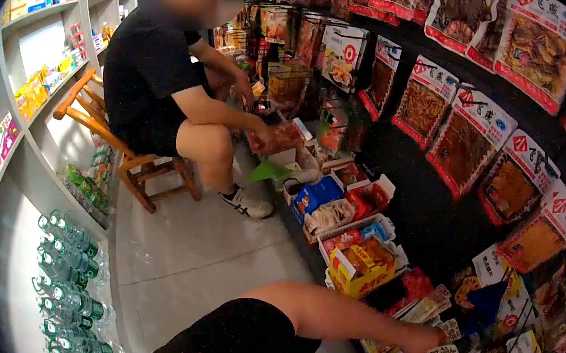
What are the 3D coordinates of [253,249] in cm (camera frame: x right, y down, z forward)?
(-17.8, 43.6, 127.5)

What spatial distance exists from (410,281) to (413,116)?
54.7cm

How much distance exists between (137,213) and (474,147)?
1.41 meters

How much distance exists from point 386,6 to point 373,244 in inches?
26.31

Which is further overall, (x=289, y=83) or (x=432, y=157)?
(x=289, y=83)

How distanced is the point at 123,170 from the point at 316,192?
89.4 centimetres

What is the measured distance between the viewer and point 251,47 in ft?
5.36

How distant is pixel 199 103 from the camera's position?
59.6 centimetres

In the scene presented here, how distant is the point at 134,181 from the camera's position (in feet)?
3.06

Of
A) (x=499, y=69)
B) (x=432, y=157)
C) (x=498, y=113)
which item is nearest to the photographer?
(x=499, y=69)

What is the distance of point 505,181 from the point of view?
33.5cm

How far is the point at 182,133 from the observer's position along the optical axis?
0.63m

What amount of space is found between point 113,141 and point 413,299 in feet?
4.19

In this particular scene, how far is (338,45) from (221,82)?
54.5 cm

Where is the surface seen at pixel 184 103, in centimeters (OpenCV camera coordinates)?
(-29.3, -21.4, 59.1)

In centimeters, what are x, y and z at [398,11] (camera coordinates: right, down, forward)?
(24.8, -36.8, 34.3)

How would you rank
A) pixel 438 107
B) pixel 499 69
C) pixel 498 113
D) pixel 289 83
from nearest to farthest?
1. pixel 499 69
2. pixel 498 113
3. pixel 438 107
4. pixel 289 83

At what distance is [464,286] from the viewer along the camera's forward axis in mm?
468

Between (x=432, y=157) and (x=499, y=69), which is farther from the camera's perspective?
(x=432, y=157)

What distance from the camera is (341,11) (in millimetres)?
668

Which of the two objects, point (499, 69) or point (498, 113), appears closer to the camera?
point (499, 69)

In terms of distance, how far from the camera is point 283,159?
1051 millimetres

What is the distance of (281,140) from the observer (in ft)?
3.26
